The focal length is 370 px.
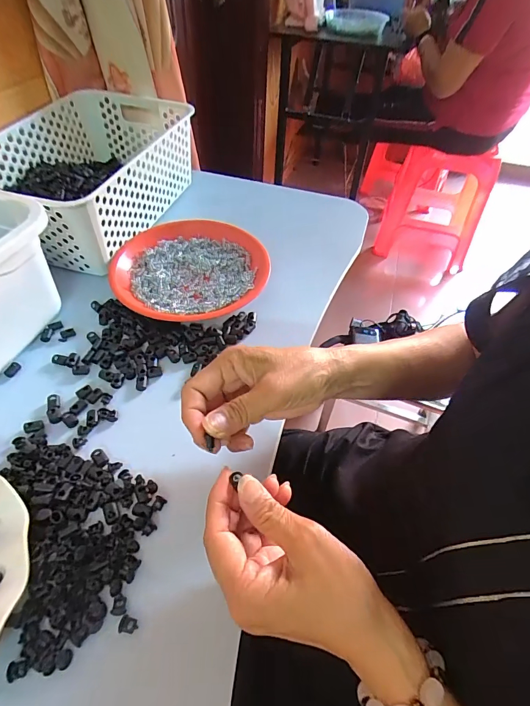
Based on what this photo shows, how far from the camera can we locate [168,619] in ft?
0.830

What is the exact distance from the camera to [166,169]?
0.538 metres

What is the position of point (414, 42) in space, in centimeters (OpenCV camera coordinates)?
(53.2, -110.2, 131.8)

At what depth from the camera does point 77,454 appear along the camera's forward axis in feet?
1.069

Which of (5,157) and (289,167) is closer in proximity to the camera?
(5,157)

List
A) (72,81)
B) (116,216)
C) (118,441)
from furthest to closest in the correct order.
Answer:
(72,81), (116,216), (118,441)

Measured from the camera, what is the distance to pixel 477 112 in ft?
3.695

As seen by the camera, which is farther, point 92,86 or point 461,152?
point 461,152

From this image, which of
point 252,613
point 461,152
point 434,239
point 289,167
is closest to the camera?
point 252,613

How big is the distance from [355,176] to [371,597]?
6.362 feet

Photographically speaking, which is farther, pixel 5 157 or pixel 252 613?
pixel 5 157

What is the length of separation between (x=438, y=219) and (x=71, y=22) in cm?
166.3

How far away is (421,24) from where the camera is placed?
1.283 m

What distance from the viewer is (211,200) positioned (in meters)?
0.650

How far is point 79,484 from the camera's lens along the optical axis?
300 millimetres

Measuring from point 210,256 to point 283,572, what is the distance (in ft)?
1.296

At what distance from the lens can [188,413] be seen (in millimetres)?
269

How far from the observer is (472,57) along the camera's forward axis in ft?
3.203

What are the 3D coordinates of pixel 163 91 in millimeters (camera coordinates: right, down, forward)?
(-172, -444, 628)

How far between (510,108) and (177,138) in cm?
118.2

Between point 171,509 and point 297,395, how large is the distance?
140 millimetres

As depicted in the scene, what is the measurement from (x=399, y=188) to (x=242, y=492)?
151.1 cm

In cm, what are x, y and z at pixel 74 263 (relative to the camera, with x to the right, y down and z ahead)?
(-24.0, -11.3, 46.9)
